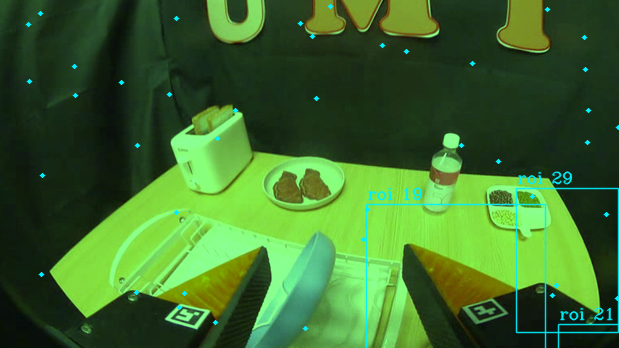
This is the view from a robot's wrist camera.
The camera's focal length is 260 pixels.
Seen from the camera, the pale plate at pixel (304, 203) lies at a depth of 55.4 cm.
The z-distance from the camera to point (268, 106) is 78.5 cm.
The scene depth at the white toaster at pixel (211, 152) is 55.9 cm.
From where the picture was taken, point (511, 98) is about 47.6 cm away.
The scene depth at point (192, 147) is 53.5 cm.
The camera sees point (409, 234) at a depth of 45.4 cm.
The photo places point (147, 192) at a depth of 63.7 cm.
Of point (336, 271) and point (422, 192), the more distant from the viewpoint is point (422, 192).
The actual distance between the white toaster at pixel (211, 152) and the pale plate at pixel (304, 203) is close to 24.1 cm.
